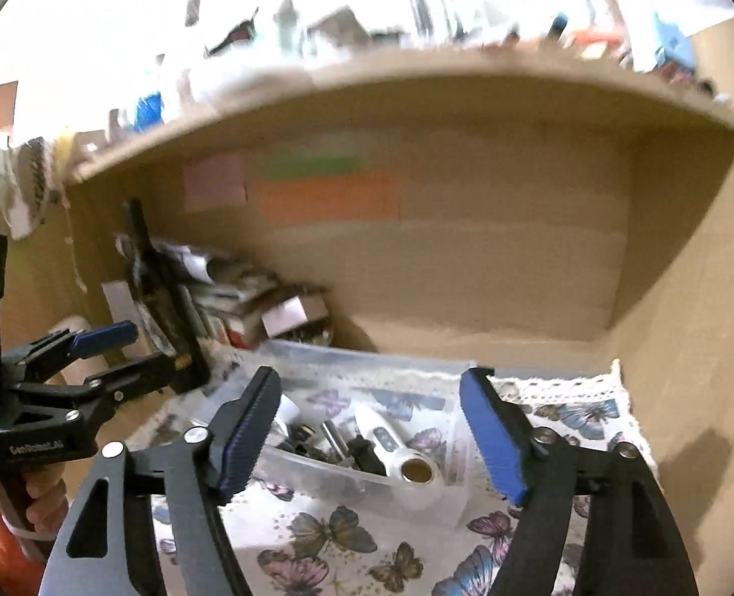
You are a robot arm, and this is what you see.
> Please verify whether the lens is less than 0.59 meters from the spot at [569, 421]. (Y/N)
Y
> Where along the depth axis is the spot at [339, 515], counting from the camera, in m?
Around 0.233 meters
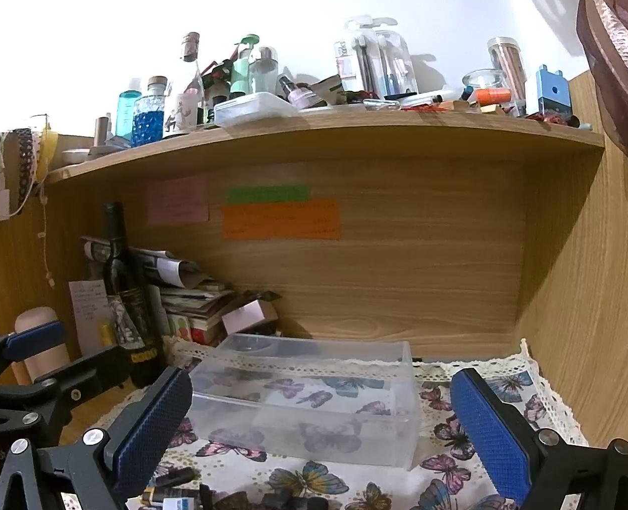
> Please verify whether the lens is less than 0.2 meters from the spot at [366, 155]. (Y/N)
N
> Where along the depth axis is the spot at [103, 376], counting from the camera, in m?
Around 0.111 meters
